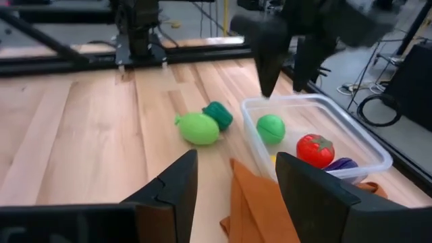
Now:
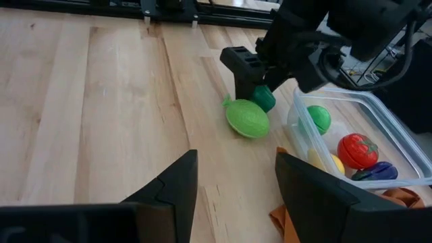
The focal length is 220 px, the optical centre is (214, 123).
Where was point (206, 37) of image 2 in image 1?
[175, 74]
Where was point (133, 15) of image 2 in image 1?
[111, 67]
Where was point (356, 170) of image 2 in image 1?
hidden
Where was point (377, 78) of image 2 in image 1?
[384, 88]
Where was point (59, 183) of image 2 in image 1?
hidden
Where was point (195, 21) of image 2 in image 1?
[165, 63]
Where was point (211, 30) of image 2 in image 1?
[181, 68]
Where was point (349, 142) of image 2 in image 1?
[302, 143]
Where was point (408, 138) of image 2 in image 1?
[361, 130]
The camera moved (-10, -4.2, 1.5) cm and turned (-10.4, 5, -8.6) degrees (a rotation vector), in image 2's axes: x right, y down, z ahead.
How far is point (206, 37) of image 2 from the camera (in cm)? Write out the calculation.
Match in image 1: (175, 74)
Lens distortion: small
With the camera's turn undone = (175, 74) rotated by (10.4, -5, 8.6) degrees = (163, 21)
Shift in x = 163 − 206 = -43 px
Pixels from centre = 163 − 214 = -51 px
Depth = (focal length × move right − pixels from centre × move ahead) / shift = (220 × (-10) − (-51) × 1.5) / (-43) = (-2200 − (-76.5)) / (-43) = -2123.5 / (-43) = 49.4 cm
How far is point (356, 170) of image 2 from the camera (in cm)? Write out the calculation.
Match in image 1: hidden, so can't triangulate
Depth by eye ≈ 34.2 cm
